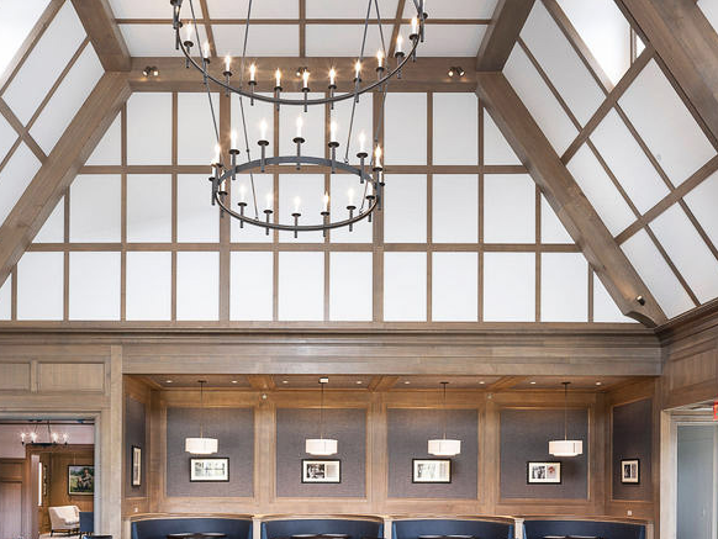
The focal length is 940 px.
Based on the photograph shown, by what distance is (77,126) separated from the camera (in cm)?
1172

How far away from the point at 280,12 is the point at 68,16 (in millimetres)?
2397

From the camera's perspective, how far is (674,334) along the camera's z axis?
1203 cm

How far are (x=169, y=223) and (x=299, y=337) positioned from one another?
7.38ft

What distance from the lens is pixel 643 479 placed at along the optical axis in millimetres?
13252

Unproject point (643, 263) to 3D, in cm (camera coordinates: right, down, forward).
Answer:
(346, -7, 1165)

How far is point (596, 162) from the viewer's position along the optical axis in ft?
36.1

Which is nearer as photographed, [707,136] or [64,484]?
[707,136]

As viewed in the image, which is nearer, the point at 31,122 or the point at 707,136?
the point at 707,136

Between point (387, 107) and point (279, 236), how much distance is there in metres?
2.20

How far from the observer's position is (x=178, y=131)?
12138mm

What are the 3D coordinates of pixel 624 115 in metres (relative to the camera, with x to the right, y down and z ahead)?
(2.72, -1.58, 9.85)

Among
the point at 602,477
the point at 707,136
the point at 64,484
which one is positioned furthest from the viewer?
the point at 64,484

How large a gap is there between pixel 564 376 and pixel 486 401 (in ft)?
7.93

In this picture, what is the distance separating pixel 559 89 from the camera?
1087 centimetres

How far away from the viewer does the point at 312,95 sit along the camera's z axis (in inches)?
499

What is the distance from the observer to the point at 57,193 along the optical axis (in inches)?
468

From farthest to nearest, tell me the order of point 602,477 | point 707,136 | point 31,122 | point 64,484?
point 64,484 > point 602,477 > point 31,122 > point 707,136

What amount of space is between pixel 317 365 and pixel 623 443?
500 centimetres

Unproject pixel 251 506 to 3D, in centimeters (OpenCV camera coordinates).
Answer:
(-167, 366, 1426)

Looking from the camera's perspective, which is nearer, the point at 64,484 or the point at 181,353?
the point at 181,353

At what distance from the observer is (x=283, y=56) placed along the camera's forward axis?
39.4 feet

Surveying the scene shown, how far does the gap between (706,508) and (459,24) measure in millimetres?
9015
